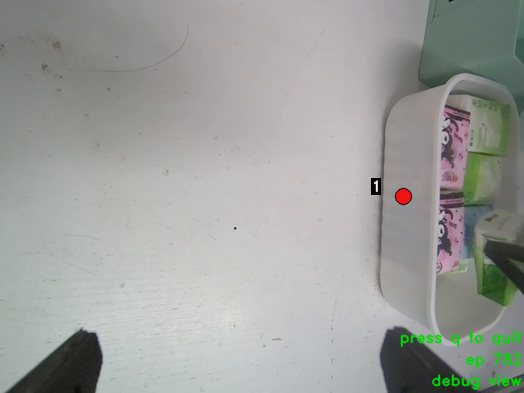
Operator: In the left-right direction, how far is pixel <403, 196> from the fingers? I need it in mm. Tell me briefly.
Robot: My estimate is 162 mm right.
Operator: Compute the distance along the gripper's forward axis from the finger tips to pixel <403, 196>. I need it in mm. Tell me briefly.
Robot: Around 198 mm forward.
